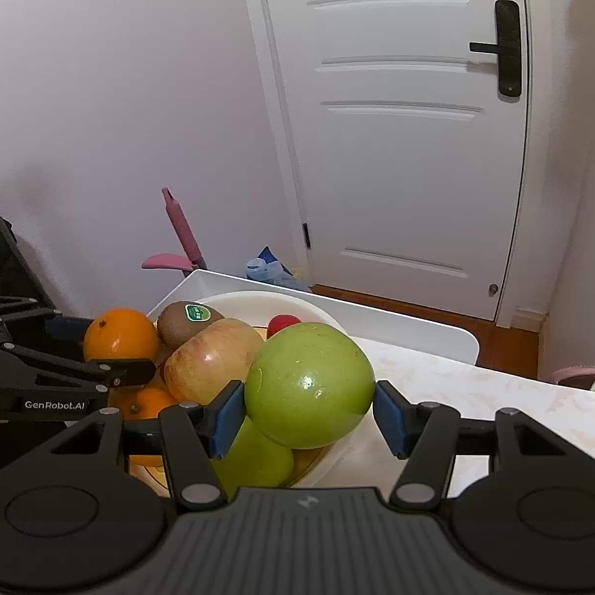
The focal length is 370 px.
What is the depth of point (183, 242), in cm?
49.1
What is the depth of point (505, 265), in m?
1.086
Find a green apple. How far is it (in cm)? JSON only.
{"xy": [311, 381], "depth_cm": 11.9}
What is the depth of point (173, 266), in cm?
52.6
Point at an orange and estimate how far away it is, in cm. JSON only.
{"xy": [120, 332], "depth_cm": 22.6}
